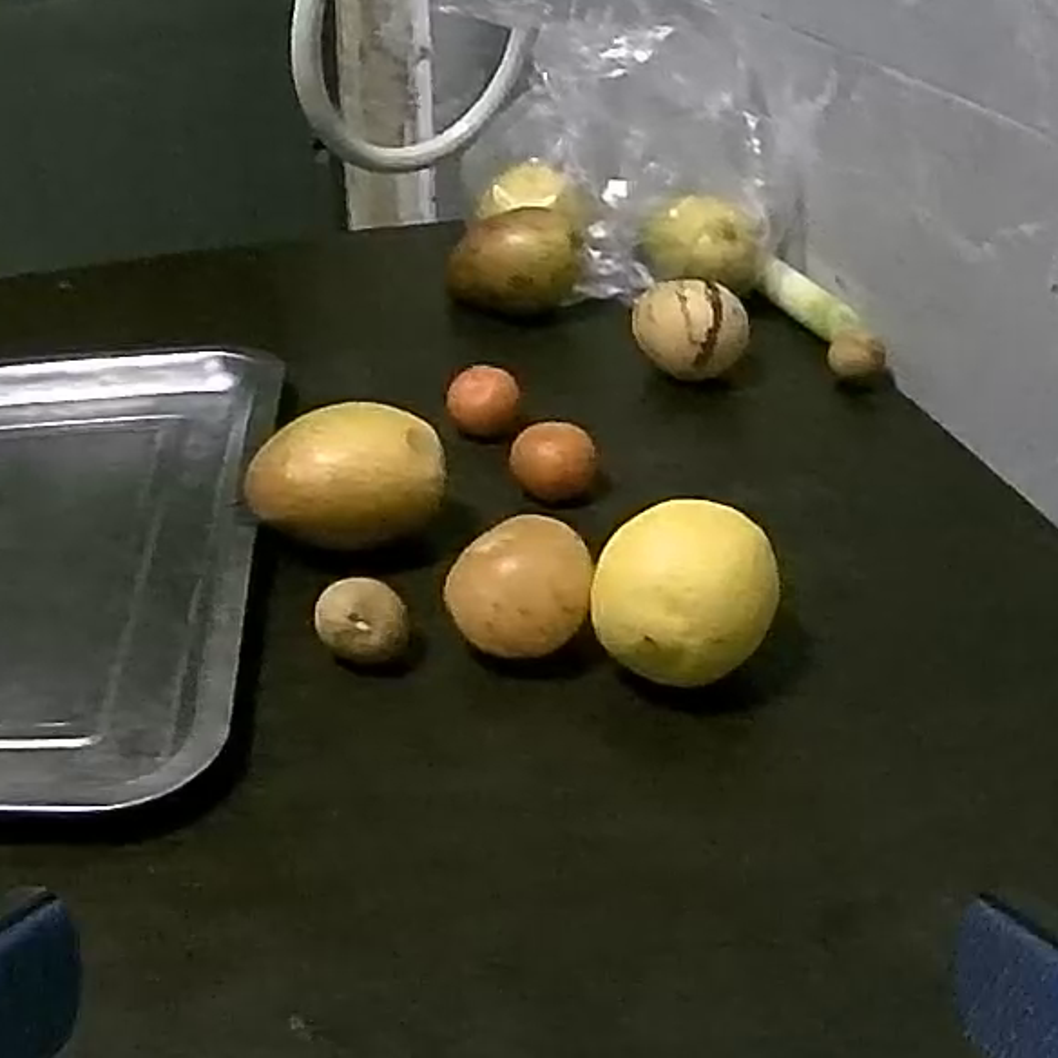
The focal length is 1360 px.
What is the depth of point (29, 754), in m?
0.399
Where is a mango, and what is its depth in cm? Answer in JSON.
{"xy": [345, 473], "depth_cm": 46.0}
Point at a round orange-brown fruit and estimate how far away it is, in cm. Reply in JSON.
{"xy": [517, 587], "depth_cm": 41.6}
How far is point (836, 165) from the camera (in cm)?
63.2
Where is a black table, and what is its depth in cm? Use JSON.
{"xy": [595, 868], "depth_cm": 36.1}
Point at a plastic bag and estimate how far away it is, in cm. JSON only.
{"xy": [631, 53], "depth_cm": 64.0}
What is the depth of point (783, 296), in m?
0.671
